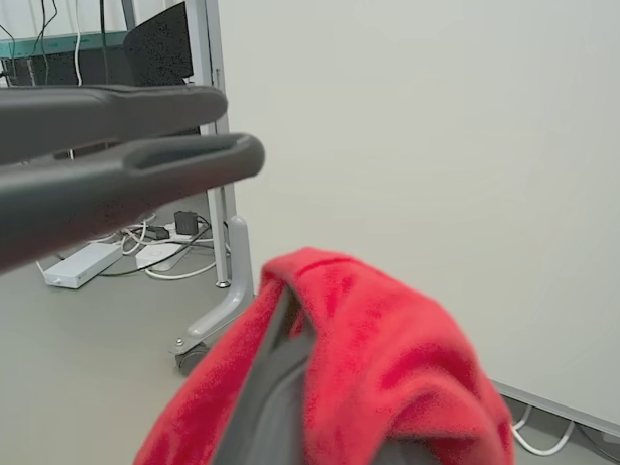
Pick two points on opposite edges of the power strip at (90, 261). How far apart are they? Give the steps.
Real size ~ 19.5 cm
Opposite edges: (51, 285), (118, 245)
Size in the image = sqrt((118 - 51)**2 + (285 - 245)**2) = 78 px
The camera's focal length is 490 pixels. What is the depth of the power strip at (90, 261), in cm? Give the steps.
Depth = focal length * real size / size in the image = 490 * 19.5 / 78 = 122.5 cm
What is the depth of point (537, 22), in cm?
54.5
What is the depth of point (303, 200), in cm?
83.5
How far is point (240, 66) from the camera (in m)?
0.80
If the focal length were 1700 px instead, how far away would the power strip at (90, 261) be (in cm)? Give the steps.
Depth = focal length * real size / size in the image = 1700 * 19.5 / 78 = 425.0 cm
